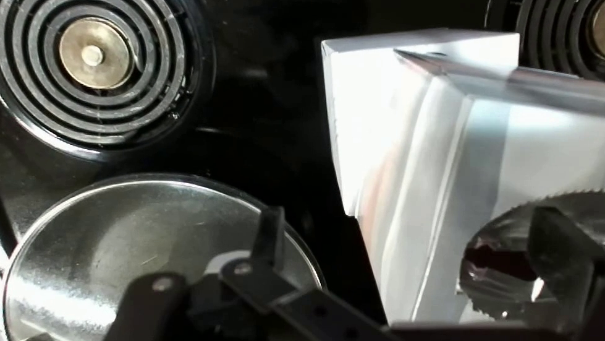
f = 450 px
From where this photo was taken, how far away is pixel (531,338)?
~9.1 cm

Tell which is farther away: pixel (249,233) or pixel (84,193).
pixel (249,233)

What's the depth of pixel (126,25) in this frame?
~37.7 cm

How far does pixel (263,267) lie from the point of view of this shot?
~11.8 cm

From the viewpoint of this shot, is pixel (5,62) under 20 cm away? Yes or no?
no

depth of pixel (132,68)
~39.1 cm

